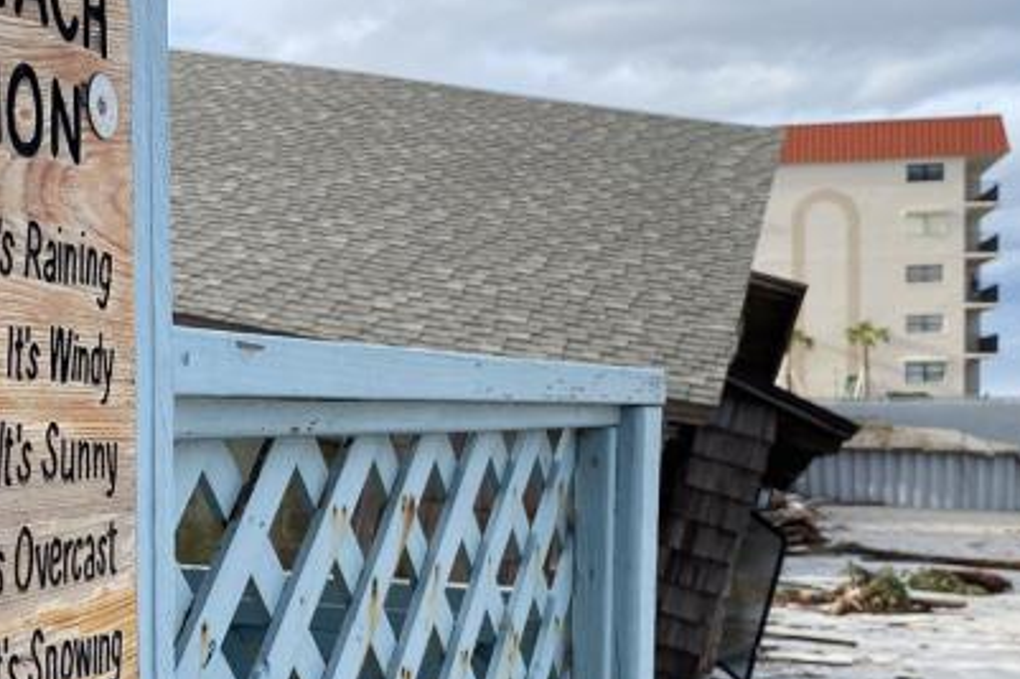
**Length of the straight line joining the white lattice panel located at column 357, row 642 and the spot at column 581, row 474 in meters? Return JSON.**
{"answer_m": 0.87}

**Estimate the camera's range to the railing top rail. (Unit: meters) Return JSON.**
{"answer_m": 2.37}

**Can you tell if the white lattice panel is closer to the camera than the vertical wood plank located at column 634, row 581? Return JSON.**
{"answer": true}

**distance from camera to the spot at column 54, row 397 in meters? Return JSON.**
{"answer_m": 1.75}

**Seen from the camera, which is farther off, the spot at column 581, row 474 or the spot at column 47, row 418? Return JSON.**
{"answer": "spot at column 581, row 474"}

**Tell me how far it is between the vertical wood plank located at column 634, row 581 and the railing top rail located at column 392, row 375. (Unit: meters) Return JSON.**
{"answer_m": 0.96}

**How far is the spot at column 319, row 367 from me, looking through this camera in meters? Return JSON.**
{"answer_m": 2.21}

